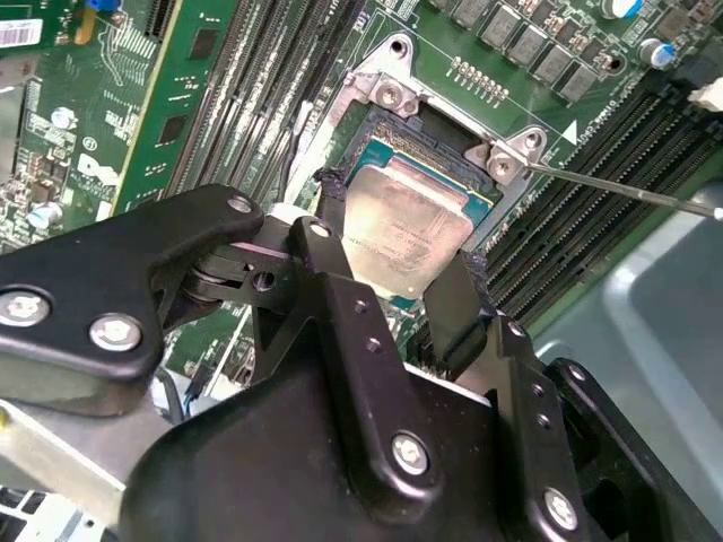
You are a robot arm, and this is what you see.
Input: More than 100 millimetres between the camera and the cpu @ column 412, row 216?
Output: yes
Input: Please report how much more distance separates the camera from point column 534, row 318 than from point column 257, row 47.
Output: roughly 52 millimetres
Input: Okay, point column 705, row 19 versus point column 128, row 139: which one's closer to the camera?
Output: point column 705, row 19
Input: Give the 3D distance separating point column 468, row 157 and the cpu @ column 412, row 216.
Output: roughly 34 millimetres
Input: How far back from the lens is point column 549, row 513?
Output: roughly 65 millimetres
Input: What distance separates point column 468, row 157 from the camera?
Output: roughly 158 millimetres
